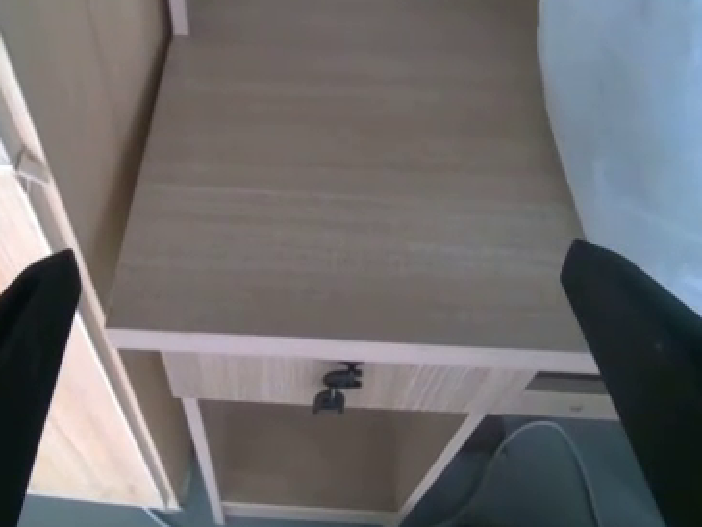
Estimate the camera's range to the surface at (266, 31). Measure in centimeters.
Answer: 62.7 centimeters.
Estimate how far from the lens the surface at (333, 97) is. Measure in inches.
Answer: Close to 22.8 inches.
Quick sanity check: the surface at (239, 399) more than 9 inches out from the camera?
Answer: Yes
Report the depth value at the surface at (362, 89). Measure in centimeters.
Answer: Roughly 59.1 centimeters.
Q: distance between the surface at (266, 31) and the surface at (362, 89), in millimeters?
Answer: approx 120 millimeters
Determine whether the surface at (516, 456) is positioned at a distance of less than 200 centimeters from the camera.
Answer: Yes
